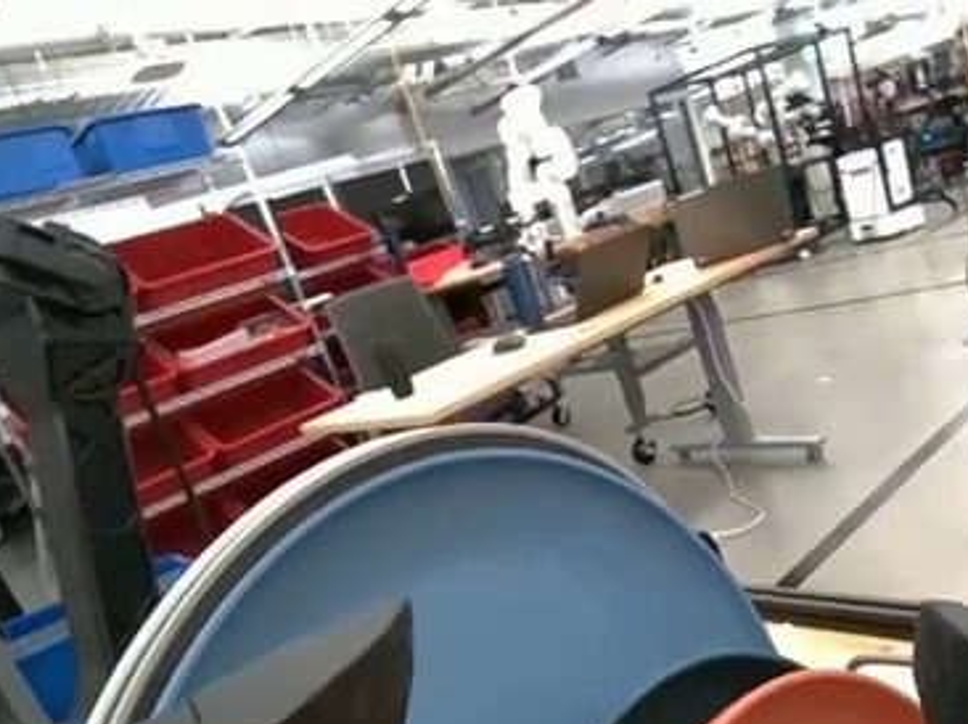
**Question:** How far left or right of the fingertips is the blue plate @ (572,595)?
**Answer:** left by 1.6 centimetres

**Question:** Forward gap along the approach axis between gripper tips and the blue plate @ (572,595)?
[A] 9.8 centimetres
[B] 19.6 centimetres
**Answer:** [B]

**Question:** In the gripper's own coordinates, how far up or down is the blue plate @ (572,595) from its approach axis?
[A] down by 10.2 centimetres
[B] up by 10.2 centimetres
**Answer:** [A]

